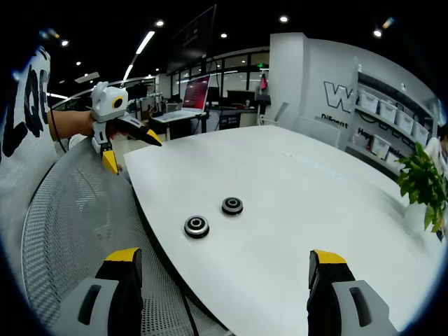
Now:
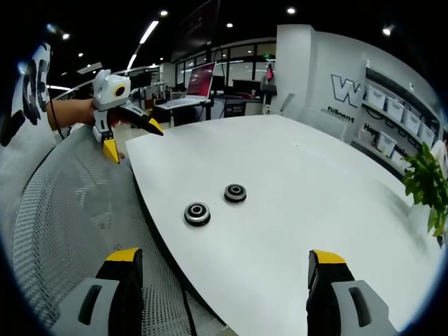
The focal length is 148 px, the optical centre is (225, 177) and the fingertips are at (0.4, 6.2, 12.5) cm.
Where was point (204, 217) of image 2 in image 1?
[203, 230]
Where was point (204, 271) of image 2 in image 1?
[204, 280]
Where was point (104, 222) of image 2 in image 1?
[104, 233]
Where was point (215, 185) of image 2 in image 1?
[211, 199]
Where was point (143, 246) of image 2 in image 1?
[143, 255]
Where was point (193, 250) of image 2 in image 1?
[193, 261]
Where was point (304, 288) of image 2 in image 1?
[304, 289]
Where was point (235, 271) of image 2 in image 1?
[234, 280]
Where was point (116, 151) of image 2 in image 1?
[115, 162]
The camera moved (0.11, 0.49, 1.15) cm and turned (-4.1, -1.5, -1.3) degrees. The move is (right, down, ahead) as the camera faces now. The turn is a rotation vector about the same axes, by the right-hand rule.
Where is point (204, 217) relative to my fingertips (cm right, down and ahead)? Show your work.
Match in image 1: (203, 230)
Lens distortion: small
Corrected for the turn = (203, 230) rotated by (4.1, 1.5, 1.3) degrees = (206, 218)
Shift in x = 206 - 204 = 2 px, too small to triangulate
Depth ≈ 22.8 cm
Right of the camera ≈ -3.5 cm
Down from the camera ≈ 6.4 cm
From the fingertips = (right, down, depth) - fingertips = (-3.5, 6.4, 22.8) - (0.4, 6.2, 12.5) = (-3.9, 0.2, 10.3) cm
If I closed now, would that point be between the fingertips? no
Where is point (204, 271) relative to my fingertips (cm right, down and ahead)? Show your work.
Match in image 1: (204, 280)
Lens distortion: too large to triangulate
Depth ≈ 17.1 cm
Right of the camera ≈ -3.0 cm
Down from the camera ≈ 12.8 cm
From the fingertips = (right, down, depth) - fingertips = (-3.0, 12.8, 17.1) - (0.4, 6.2, 12.5) = (-3.4, 6.6, 4.6) cm
If I closed now, would that point be between the fingertips? no
